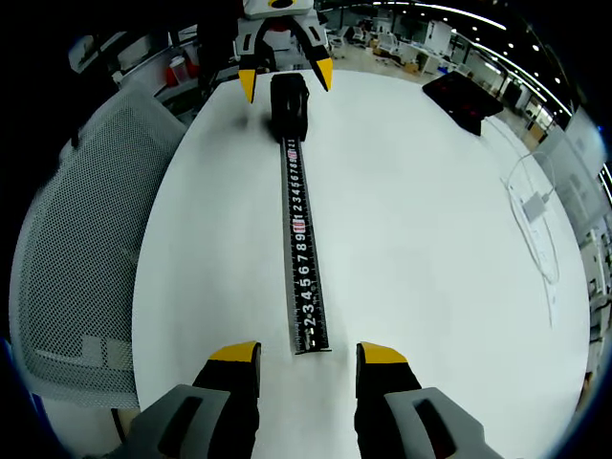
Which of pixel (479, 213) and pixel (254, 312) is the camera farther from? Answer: Pixel (479, 213)
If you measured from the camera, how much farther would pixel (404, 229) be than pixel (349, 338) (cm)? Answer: 4 cm
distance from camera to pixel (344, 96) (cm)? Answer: 32 cm
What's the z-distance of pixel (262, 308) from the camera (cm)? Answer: 16 cm
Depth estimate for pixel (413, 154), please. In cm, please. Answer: 24 cm
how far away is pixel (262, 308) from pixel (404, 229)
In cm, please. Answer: 15 cm
